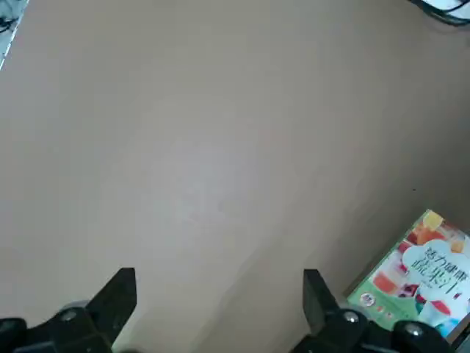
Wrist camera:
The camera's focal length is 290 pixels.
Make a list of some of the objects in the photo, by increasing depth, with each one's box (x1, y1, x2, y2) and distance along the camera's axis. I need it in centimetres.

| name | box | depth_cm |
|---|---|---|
| black cable | [409, 0, 470, 27] | 52.0 |
| colorful book | [347, 210, 470, 337] | 53.7 |

